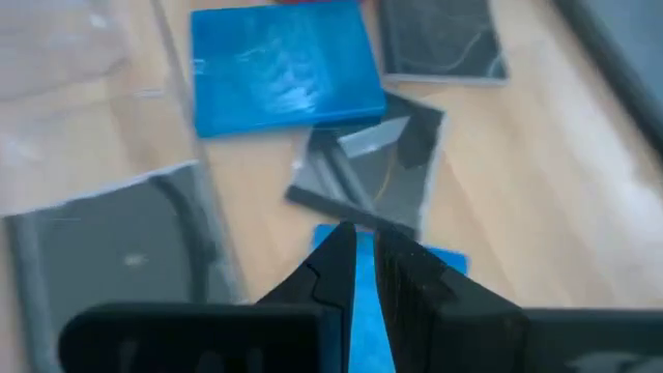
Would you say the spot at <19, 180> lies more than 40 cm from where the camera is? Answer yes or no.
no
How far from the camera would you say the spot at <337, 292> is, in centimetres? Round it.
Roughly 6 cm from the viewpoint.
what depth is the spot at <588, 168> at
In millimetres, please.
That's 358 mm.
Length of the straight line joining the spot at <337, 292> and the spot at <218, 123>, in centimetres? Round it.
About 26 cm apart.
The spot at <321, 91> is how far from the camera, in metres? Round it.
Somewhere near 0.32 m.
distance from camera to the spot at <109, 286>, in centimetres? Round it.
Around 24 cm.
